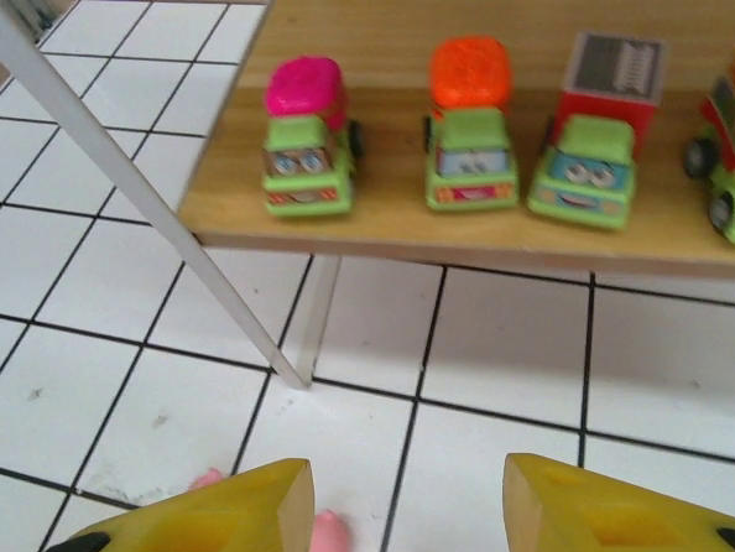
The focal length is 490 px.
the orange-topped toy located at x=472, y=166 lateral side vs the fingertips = Right.
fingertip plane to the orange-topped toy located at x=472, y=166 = 88 millimetres.
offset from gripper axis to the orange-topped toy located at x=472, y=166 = 21 millimetres right / 42 millimetres up.
